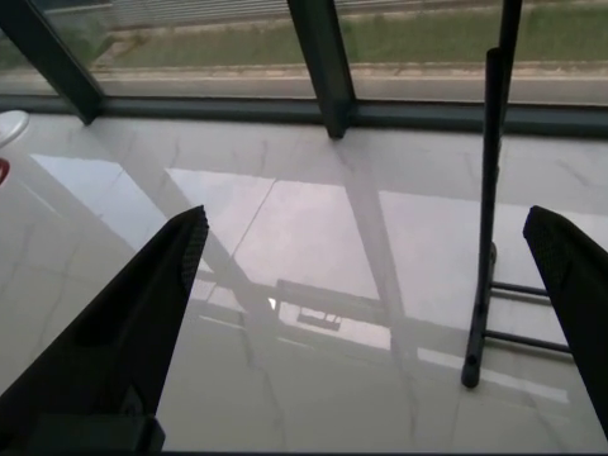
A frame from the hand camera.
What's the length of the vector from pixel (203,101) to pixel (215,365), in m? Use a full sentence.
The vector from pixel (203,101) to pixel (215,365) has a length of 1.269 m.
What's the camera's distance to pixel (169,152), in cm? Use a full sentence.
In this image, the depth of pixel (169,152) is roughly 188.4 cm.
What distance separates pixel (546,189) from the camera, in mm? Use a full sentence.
Pixel (546,189) lies at roughly 1236 mm from the camera.
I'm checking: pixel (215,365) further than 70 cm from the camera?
Yes.
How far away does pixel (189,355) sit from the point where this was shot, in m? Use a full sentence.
In this image, the depth of pixel (189,355) is roughly 1.242 m.
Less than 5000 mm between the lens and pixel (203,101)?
Yes.
